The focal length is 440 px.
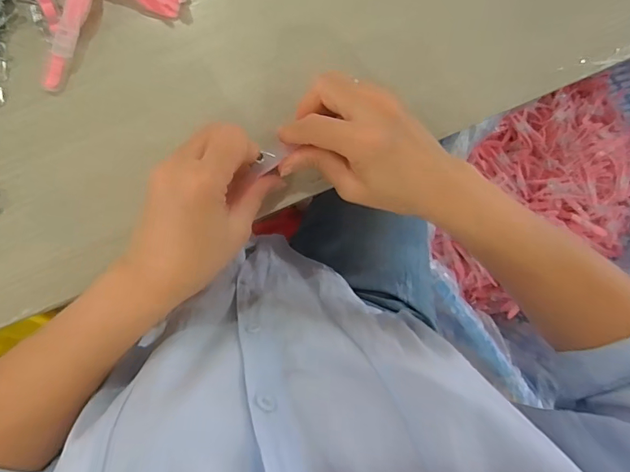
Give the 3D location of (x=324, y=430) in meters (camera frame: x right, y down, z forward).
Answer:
(0.004, 0.098, 0.238)

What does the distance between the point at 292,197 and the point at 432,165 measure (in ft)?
0.33

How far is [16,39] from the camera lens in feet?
0.92

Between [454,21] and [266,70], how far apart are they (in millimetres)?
151

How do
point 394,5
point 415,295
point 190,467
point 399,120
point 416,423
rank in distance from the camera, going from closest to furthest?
point 190,467 < point 416,423 < point 399,120 < point 394,5 < point 415,295

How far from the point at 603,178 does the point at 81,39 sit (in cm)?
94.5

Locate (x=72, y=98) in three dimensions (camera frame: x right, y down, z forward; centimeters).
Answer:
(-17.2, -9.7, 29.3)

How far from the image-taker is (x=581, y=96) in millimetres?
926

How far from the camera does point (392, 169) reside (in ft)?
0.87

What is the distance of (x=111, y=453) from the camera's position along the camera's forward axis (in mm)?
204

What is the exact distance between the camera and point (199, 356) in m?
0.27

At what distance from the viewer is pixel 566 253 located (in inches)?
11.75

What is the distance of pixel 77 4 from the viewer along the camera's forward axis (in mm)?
273

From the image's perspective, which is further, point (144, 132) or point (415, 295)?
point (415, 295)

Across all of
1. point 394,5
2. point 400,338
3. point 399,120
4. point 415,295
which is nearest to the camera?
point 399,120

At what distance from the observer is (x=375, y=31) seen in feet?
1.07

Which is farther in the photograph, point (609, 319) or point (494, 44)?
point (494, 44)

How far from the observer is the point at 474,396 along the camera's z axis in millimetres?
233

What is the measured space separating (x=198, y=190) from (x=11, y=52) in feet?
0.59

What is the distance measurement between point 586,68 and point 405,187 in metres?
0.21

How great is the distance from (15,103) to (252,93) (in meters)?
0.16

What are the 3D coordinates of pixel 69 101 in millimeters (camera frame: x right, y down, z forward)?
(-173, -95, 293)

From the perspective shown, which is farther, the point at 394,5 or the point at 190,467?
the point at 394,5
